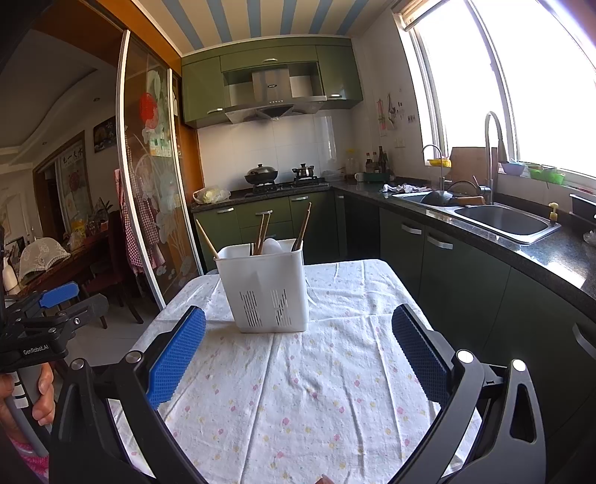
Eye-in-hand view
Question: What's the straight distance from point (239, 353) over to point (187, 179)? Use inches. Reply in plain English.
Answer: Point (239, 353) and point (187, 179) sit about 79.8 in from each other.

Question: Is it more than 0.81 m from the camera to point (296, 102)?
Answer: Yes

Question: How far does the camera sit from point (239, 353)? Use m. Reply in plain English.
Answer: Along the camera's viewing axis, point (239, 353) is 0.356 m out.

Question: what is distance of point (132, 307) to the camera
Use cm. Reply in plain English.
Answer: In this image, the depth of point (132, 307) is roughly 157.1 cm.

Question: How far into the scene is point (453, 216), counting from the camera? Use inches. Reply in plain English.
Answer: The range from the camera to point (453, 216) is 25.9 in.

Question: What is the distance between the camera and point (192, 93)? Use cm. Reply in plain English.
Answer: The z-distance from the camera to point (192, 93) is 168.1 cm.

